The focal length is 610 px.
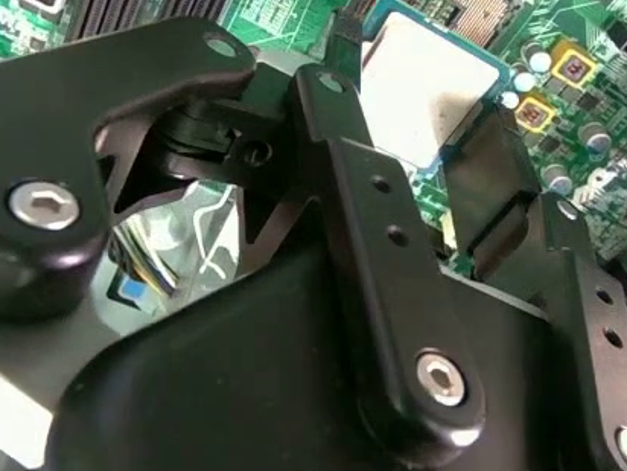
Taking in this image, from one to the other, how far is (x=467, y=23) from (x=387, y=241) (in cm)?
10.9

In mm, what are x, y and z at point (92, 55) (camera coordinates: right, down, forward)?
(-33, -27, 92)

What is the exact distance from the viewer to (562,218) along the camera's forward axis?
121 millimetres

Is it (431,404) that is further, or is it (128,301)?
(128,301)

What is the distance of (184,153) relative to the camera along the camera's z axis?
11.0 centimetres

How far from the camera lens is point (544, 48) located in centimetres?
17.0

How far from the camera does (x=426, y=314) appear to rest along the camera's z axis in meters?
0.074

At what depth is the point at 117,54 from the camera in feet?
0.312

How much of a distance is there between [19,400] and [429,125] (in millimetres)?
118

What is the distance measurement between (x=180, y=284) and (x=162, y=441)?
169 mm

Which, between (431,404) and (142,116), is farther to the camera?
(142,116)

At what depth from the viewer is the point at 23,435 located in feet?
0.218

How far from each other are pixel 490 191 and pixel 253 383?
0.090m

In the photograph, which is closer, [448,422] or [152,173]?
[448,422]

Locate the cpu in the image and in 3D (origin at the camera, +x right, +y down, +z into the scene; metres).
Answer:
(422,87), at (0.027, -0.037, 0.149)

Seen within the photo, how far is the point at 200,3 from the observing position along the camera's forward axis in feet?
0.548

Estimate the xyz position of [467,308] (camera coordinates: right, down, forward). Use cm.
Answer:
(2.3, 1.1, 9.0)

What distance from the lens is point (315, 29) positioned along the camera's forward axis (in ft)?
0.568
